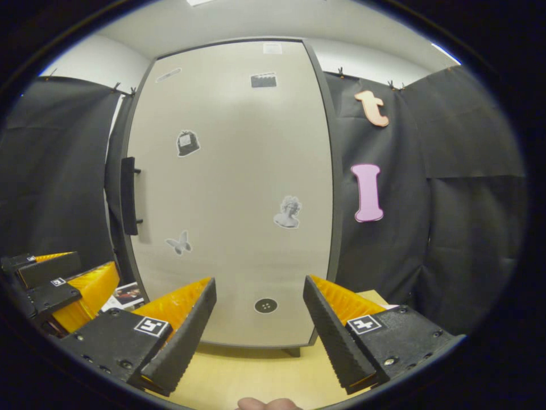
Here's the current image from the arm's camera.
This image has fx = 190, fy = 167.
The surface at (x=287, y=307) or the handle at (x=128, y=196), which one's closer? -> Should be the handle at (x=128, y=196).
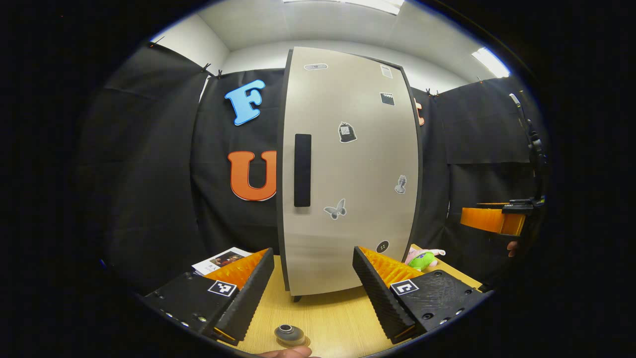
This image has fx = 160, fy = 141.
The book at (x=221, y=260) or the cabinet at (x=348, y=174), which one's closer? -> Should be the cabinet.
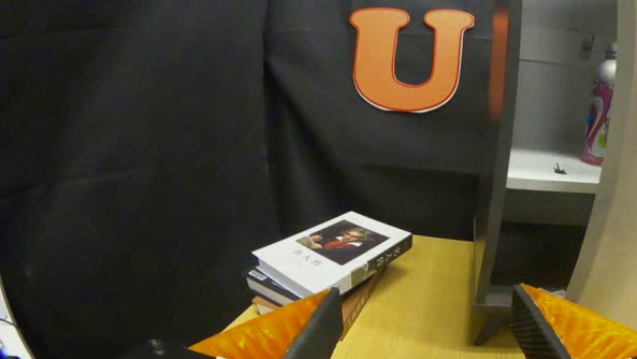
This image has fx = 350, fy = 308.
The white shelf at (x=548, y=174) or the surface at (x=580, y=31), which one's closer? -> Should be the white shelf at (x=548, y=174).
